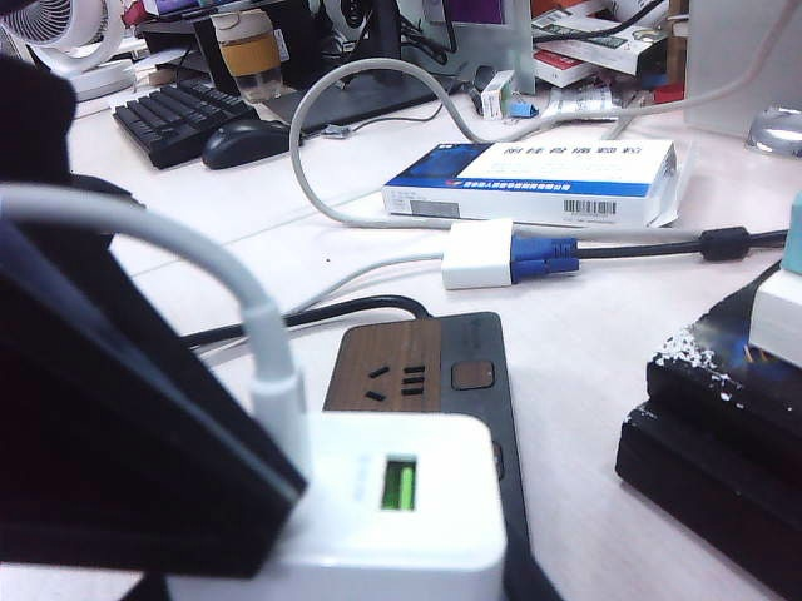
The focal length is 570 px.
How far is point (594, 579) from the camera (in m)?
0.18
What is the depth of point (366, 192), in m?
0.50
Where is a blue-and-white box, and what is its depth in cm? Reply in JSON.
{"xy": [617, 182], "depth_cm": 36.2}
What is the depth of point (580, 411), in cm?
23.5
